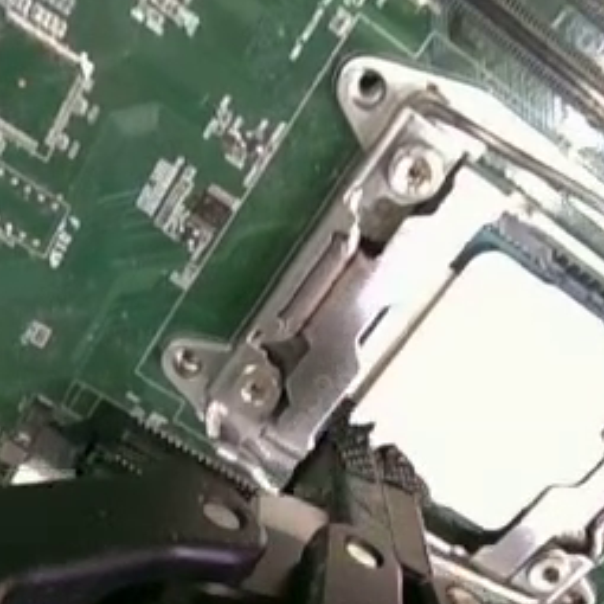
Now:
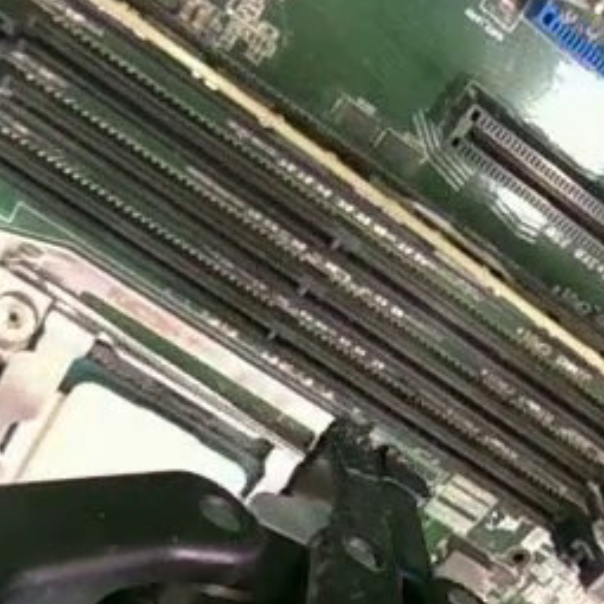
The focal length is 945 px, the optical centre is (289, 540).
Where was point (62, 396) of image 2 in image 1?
[453, 273]
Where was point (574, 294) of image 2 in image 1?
out of view
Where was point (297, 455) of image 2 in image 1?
out of view
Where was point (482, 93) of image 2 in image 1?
out of view
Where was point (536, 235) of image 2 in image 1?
out of view
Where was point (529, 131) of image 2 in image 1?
out of view
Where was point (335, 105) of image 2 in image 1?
out of view
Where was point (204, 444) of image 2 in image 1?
out of view
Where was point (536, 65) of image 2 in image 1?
out of view
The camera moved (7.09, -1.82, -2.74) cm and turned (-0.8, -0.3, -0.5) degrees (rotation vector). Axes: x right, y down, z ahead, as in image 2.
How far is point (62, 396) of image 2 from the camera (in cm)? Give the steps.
Match in image 1: (453, 273)
Lens distortion: small
Without the rotation = (453, 273) rotated by (0.8, 0.3, 0.5) degrees = (461, 260)
Shift in x = 461 - 62 = 399 px
Pixels from centre = 461 - 289 = 172 px
Depth = (focal length × move right - pixels from centre × move ahead) / shift = (945 × 7.09 - 172 × (-2.74)) / 399 = (6700.05 - (-471.28)) / 399 = 7171.33 / 399 = 18.0 cm
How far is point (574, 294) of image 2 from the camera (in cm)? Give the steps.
Match in image 1: out of view, so can't triangulate
Depth by eye ≈ 16.8 cm
